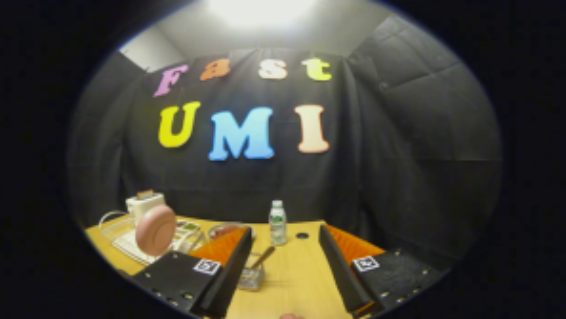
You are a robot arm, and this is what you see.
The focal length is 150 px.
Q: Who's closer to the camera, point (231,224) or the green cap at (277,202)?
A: the green cap at (277,202)
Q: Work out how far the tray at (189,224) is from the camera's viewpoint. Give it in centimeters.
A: about 54.7 cm
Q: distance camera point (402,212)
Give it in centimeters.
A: about 44.9 cm
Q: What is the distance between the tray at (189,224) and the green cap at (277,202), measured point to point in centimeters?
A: about 47.3 cm
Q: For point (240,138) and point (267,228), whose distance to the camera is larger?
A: point (240,138)
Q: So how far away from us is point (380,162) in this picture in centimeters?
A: about 63.1 cm
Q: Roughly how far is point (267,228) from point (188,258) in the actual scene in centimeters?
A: about 63.0 cm
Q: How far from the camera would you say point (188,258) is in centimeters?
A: about 5.9 cm
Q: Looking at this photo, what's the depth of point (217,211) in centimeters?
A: about 69.2 cm
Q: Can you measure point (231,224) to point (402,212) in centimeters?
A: about 76.5 cm
